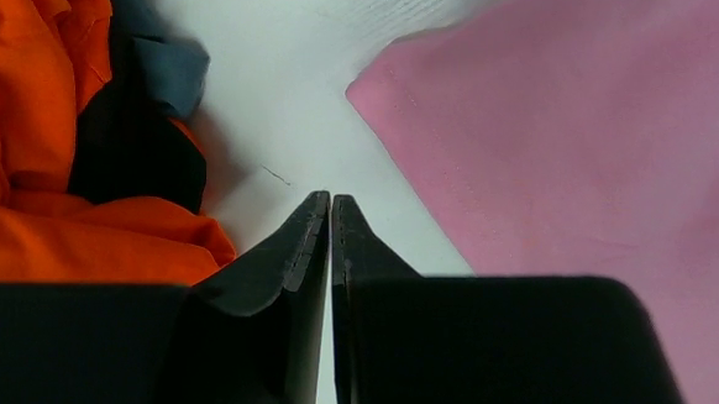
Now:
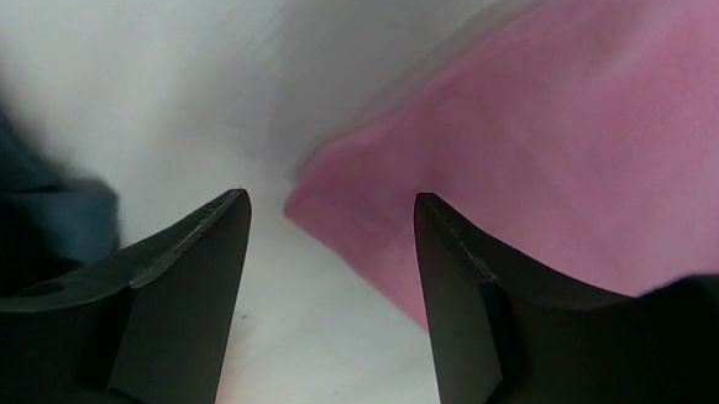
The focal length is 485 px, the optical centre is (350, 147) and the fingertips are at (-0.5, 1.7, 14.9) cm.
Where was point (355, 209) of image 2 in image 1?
[405, 105]
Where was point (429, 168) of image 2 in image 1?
[474, 81]
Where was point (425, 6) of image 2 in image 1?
out of view
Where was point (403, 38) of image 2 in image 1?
out of view
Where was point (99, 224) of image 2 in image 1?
[191, 77]
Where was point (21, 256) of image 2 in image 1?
[132, 86]
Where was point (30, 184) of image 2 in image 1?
[145, 32]
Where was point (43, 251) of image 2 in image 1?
[147, 88]
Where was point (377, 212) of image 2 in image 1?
[423, 112]
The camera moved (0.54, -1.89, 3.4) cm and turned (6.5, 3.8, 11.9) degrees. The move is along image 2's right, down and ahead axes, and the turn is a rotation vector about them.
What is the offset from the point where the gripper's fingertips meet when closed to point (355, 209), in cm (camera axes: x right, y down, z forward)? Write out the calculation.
Match in image 1: (405, 105)
Lens distortion: small
Without the rotation = (405, 105) rotated by (-6.5, -3.8, -11.9) degrees = (369, 153)
Shift in y = 153 - 209 = -56 px
Pixels from centre = 153 - 147 = 6 px
Depth = (focal length · move down - pixels from centre · move ahead) / shift = (485 · (-1.89) - 6 · 3.4) / (-56) = (-916.65 - 20.4) / (-56) = -937.05 / (-56) = 16.7 cm
Right of the camera = (x - centre x) · depth / focal length = (355 - 350) · 16.7 / 485 = 0.2 cm
Down from the camera = (y - centre y) · depth / focal length = (209 - 147) · 16.7 / 485 = 2.1 cm
Offset = (right, down, depth) - fingertips = (0.2, 2.1, 16.7) - (-0.5, 1.7, 14.9) = (0.7, 0.4, 1.8) cm
Between the fingers? maybe
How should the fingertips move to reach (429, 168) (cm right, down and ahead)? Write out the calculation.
Match in image 1: (474, 81)
Lens distortion: small
Without the rotation = (474, 81) rotated by (-6.5, -3.8, -11.9) degrees = (429, 116)
Shift in y = 116 - 168 = -52 px
Pixels from centre = 116 - 147 = -31 px
Depth = (focal length · move down - pixels from centre · move ahead) / shift = (485 · (-1.89) - (-31) · 3.4) / (-52) = (-916.65 - (-105.4)) / (-52) = -811.25 / (-52) = 15.6 cm
Right of the camera = (x - centre x) · depth / focal length = (429 - 350) · 15.6 / 485 = 2.5 cm
Down from the camera = (y - centre y) · depth / focal length = (168 - 147) · 15.6 / 485 = 0.7 cm
Offset = (right, down, depth) - fingertips = (2.5, 0.7, 15.6) - (-0.5, 1.7, 14.9) = (3.0, -1.0, 0.7) cm
Between the fingers? maybe
